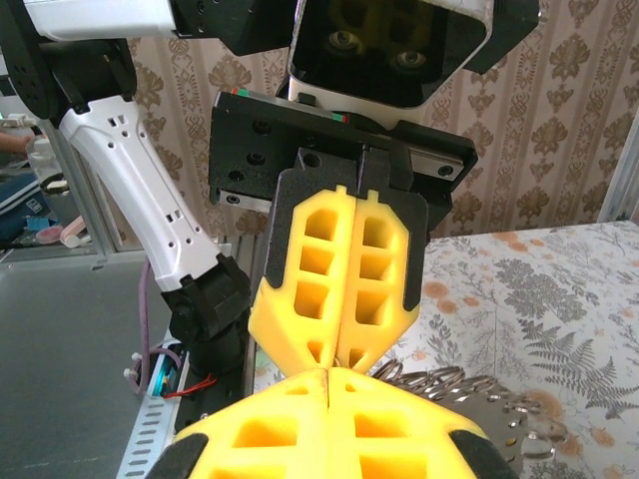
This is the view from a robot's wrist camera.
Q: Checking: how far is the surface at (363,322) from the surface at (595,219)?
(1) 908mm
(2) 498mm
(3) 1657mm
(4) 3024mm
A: (1) 908mm
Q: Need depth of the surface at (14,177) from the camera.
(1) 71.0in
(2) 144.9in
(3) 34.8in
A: (3) 34.8in
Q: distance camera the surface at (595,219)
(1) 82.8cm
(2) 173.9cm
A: (1) 82.8cm
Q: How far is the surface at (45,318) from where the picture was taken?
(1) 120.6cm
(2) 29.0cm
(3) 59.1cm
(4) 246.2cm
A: (3) 59.1cm
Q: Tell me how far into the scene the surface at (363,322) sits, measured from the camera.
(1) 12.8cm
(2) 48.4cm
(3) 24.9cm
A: (1) 12.8cm
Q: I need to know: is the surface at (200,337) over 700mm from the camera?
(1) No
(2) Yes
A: (1) No
